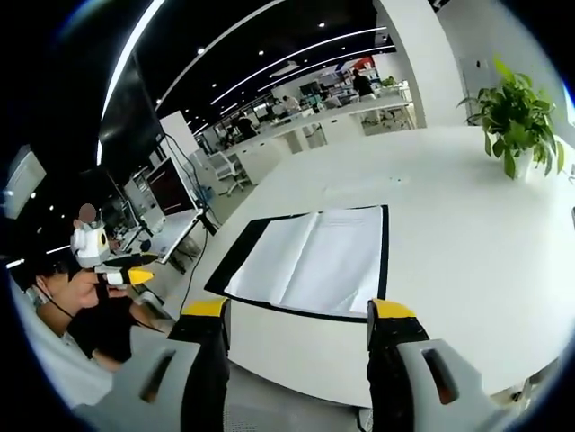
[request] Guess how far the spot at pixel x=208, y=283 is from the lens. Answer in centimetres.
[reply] 51.3 centimetres
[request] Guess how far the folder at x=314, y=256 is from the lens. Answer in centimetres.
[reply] 42.2 centimetres
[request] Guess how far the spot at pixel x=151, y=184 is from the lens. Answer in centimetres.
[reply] 69.6 centimetres
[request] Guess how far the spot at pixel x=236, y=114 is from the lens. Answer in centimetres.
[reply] 457.2 centimetres
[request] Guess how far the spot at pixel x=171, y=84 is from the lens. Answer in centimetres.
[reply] 235.0 centimetres
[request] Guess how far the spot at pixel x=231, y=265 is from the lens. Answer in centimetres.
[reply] 54.0 centimetres
